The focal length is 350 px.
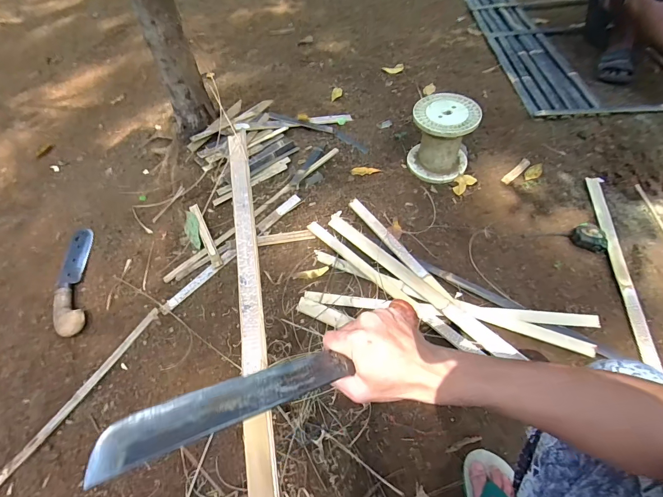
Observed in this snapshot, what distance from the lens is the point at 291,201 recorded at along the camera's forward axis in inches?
41.97

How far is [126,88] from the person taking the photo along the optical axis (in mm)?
1821

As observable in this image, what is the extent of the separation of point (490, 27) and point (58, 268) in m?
2.379

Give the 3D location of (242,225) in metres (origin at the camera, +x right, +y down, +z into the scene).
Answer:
(-0.103, -0.027, 0.414)

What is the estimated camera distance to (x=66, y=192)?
4.278 ft

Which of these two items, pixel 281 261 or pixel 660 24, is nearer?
pixel 281 261

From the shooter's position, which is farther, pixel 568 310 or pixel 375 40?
pixel 375 40

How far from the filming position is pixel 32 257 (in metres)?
1.124

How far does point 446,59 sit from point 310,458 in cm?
181.2

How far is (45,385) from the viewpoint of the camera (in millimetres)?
873

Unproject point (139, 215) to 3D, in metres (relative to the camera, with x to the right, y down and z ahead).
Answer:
(-0.623, -0.106, 1.150)

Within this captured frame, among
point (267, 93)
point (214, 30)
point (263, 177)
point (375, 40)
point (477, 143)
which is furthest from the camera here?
point (214, 30)

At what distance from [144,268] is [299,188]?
1.683 ft

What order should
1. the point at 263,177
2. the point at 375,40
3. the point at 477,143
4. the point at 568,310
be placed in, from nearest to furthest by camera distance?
1. the point at 568,310
2. the point at 263,177
3. the point at 477,143
4. the point at 375,40

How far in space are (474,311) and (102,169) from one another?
4.567 feet

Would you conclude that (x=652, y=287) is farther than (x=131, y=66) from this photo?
No

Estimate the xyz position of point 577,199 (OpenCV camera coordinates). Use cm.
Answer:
(77.3, -15.4, 111.5)

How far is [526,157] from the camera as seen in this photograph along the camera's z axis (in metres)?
1.263

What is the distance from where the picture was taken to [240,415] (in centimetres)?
29.8

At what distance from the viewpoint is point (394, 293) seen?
90.7 centimetres

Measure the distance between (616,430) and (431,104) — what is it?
1.037 meters

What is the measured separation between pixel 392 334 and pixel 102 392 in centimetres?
82.3

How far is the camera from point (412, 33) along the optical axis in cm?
202.2
